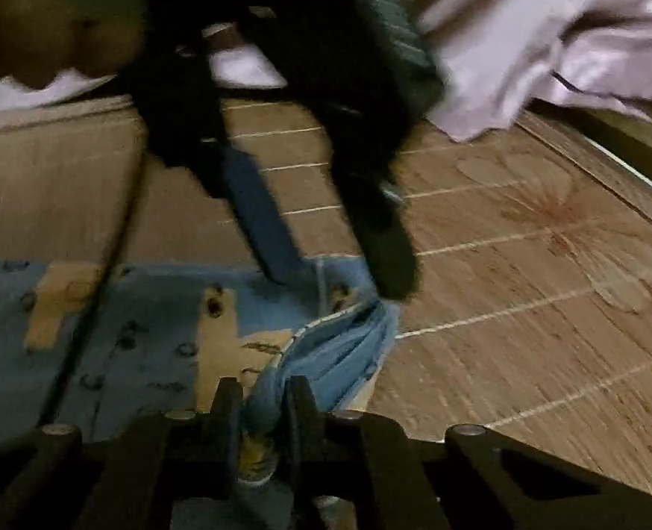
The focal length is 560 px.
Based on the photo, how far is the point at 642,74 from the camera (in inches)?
16.68

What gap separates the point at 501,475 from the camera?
0.242 ft

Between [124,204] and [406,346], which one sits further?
[124,204]

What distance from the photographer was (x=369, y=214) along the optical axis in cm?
16.4

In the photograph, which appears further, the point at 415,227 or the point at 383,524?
the point at 415,227

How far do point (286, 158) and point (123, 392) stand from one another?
0.23 meters

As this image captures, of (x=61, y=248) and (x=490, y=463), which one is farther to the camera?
(x=61, y=248)

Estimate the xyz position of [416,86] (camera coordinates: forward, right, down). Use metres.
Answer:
(0.126, 0.022, -0.042)

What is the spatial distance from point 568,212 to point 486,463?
323mm

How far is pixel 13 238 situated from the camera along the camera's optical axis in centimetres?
31.1

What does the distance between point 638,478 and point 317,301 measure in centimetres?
16.6

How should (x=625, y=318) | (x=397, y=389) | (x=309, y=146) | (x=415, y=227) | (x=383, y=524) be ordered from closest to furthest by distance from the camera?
1. (x=383, y=524)
2. (x=397, y=389)
3. (x=625, y=318)
4. (x=415, y=227)
5. (x=309, y=146)

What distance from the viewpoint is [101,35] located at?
0.12 metres

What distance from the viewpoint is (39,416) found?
20.1cm

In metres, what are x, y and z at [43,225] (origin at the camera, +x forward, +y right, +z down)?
(0.322, -0.179, -0.026)

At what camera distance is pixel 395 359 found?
0.805ft

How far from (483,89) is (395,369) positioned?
309mm

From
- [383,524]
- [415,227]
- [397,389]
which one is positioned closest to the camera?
[383,524]

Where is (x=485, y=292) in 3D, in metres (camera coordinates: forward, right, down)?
(0.285, 0.084, 0.015)

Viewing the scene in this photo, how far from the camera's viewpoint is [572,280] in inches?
11.68

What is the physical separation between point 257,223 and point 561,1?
1.288 feet

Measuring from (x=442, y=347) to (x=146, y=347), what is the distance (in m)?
0.13

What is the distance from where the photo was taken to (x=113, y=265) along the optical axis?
0.28 meters
